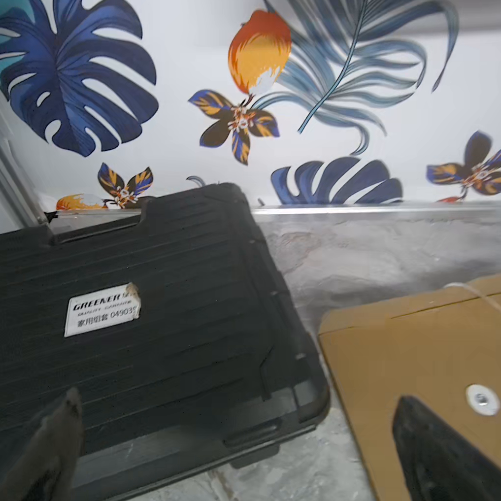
how far is the white round button off the gripper centerline, left or right? I'd say 22.4 centimetres right.
Tool tip moves 5.8 centimetres along its heading. Still short of the white round button afterwards? (Y/N) Y
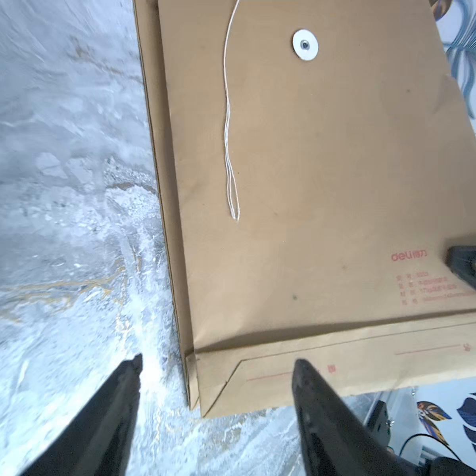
how far is the white round button off the gripper centerline, left or right? I'd say 7.6 centimetres right.
Tool tip moves 9 centimetres along its heading. Still short of the white round button afterwards? (Y/N) Y
